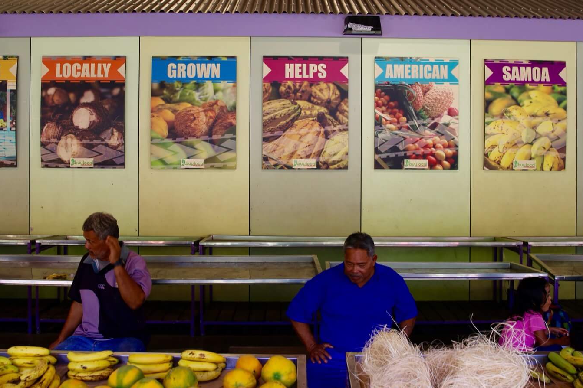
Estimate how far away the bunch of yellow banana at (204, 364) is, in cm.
247.3
